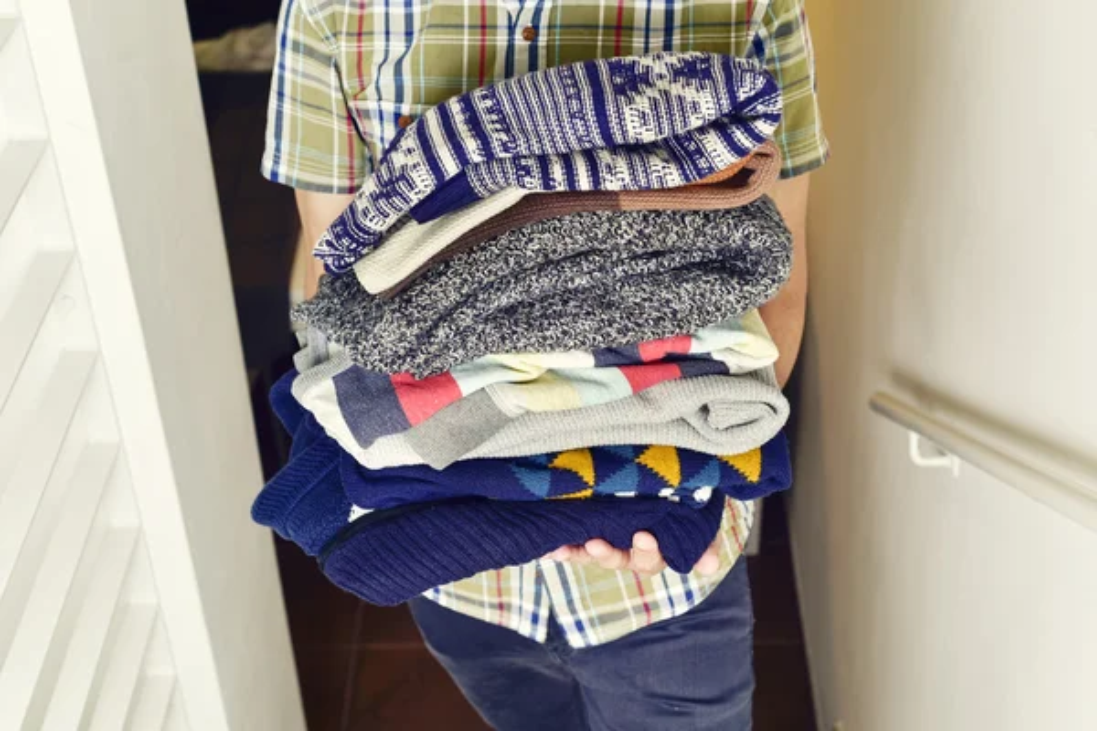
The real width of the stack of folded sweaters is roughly 1.2 feet.
